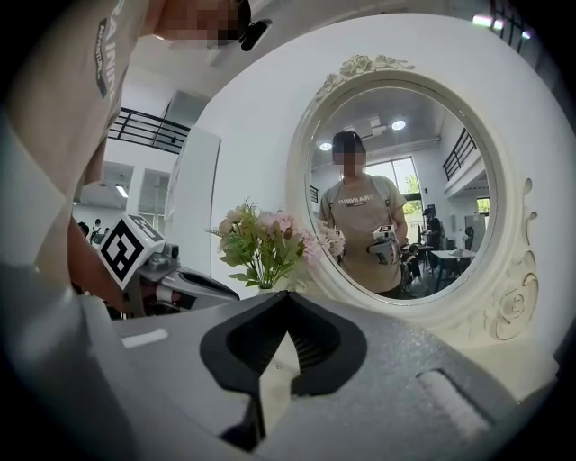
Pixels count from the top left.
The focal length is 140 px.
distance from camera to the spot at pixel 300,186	35.6 centimeters
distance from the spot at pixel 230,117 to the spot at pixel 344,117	98.4 centimeters
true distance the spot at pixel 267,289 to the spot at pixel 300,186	26.8 centimeters
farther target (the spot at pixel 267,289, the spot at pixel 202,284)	the spot at pixel 267,289
